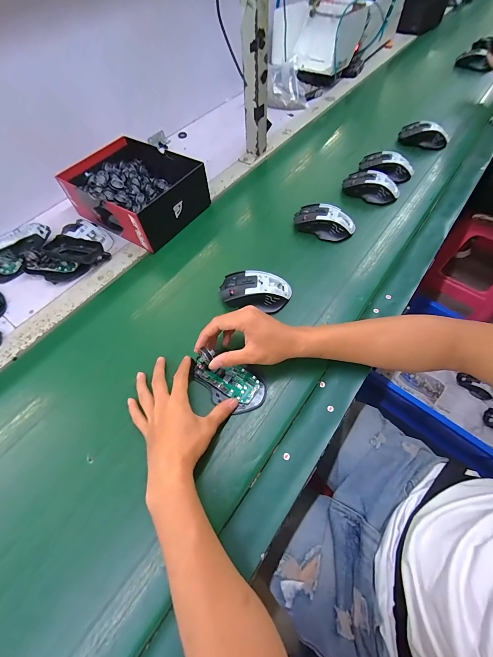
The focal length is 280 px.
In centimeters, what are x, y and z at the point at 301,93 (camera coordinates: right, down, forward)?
(16.4, -69.9, 84.1)

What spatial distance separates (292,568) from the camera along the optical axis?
42.9cm

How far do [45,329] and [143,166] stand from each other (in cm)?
42.1

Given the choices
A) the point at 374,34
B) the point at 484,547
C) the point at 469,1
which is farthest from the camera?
the point at 469,1

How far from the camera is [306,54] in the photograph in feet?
3.09

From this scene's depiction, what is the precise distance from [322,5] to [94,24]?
2.271 feet

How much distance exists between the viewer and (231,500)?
33.6cm

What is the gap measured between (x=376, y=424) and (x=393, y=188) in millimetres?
481

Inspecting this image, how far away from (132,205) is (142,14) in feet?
1.77

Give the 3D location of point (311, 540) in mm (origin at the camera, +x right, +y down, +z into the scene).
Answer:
(103, 337, 448)

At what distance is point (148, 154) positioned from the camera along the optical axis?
24.31 inches

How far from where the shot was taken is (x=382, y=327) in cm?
38.4

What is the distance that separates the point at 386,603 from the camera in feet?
1.22

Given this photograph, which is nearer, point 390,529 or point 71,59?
point 390,529

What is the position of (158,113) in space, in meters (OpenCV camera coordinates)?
(-0.296, -0.720, 0.945)

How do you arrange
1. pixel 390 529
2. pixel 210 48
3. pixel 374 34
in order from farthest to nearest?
pixel 374 34
pixel 210 48
pixel 390 529

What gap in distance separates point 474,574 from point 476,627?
44 mm

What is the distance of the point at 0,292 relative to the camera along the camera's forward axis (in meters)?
0.52

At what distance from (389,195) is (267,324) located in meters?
0.44

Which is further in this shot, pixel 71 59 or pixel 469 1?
pixel 469 1

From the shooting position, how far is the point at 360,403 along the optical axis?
55.6 centimetres

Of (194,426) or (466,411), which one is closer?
(194,426)

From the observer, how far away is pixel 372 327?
15.17 inches
